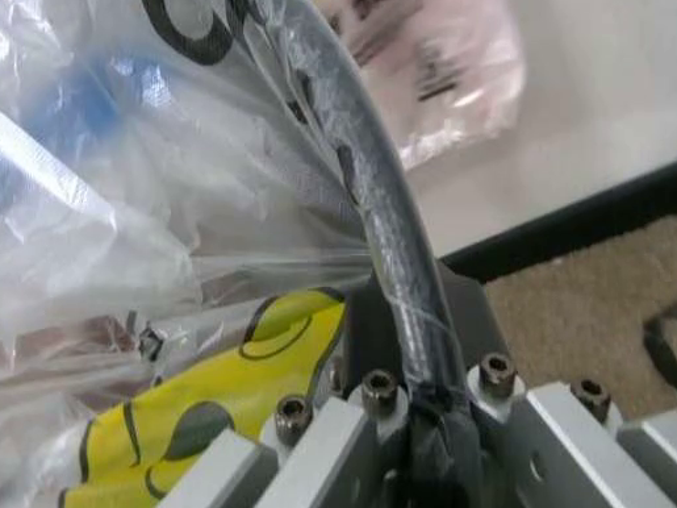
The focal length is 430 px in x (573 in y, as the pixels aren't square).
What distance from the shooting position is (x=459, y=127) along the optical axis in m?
0.34

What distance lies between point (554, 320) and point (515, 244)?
7.5 centimetres

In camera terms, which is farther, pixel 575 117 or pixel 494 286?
pixel 494 286

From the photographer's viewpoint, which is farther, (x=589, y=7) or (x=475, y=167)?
(x=475, y=167)

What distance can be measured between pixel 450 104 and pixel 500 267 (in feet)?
0.72

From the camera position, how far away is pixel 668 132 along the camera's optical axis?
0.36 meters

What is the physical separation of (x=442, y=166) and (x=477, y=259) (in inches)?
4.37

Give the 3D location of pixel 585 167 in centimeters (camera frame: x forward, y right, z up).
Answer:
(40.4, 24.0, 6.3)

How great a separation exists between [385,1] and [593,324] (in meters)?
0.31

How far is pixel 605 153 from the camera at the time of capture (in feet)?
1.28

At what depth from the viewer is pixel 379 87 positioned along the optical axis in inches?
14.33

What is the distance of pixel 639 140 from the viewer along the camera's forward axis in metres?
0.38

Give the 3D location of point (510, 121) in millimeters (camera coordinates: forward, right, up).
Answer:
(311, 127, 73)

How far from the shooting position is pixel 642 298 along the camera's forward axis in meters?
0.39

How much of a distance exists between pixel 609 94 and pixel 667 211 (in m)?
0.12

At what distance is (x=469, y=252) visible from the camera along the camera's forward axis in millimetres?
499

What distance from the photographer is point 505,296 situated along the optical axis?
0.50m

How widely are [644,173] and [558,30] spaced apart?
0.469 feet

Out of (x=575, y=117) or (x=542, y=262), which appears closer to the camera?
(x=575, y=117)

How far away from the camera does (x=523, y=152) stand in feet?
1.36

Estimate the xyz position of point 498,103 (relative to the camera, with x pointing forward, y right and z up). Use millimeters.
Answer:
(310, 118, 83)
